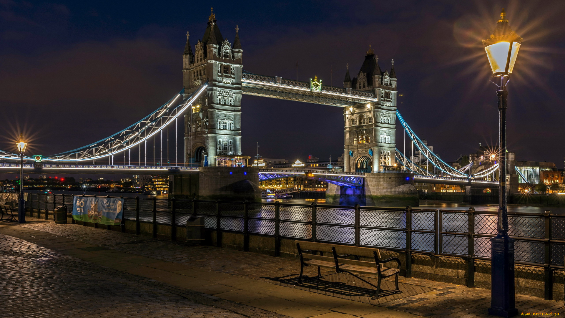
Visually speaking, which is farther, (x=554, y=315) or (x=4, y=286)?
(x=4, y=286)

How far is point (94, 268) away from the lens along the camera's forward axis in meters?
10.3

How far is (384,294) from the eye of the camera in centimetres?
809

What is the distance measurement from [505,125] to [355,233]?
4489 millimetres

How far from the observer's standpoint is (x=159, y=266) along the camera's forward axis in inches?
421

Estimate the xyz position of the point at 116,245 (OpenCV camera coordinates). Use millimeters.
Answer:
(-5003, 2606, 14055)

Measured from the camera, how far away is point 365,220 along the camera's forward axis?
3788 cm

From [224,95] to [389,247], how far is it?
52548mm

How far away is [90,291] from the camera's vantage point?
26.7 feet

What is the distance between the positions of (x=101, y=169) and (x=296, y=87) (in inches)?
1103

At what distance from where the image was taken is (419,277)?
372 inches

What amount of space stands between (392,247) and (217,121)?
51.8 metres

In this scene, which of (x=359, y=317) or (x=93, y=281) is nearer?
(x=359, y=317)

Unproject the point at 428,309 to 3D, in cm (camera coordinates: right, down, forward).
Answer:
(225, 232, 719)

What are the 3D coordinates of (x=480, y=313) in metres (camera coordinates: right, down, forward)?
(2.96, 2.30, 6.99)

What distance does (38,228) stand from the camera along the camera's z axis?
1920 centimetres

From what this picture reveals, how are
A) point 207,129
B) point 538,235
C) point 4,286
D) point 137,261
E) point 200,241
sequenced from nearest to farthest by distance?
point 4,286
point 137,261
point 200,241
point 538,235
point 207,129

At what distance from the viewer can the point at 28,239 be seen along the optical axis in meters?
15.6

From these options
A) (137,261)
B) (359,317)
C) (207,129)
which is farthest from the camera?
(207,129)

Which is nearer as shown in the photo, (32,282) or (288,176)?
(32,282)

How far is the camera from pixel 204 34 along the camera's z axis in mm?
63531

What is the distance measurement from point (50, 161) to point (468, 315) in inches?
2037

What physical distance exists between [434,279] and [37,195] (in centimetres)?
2445
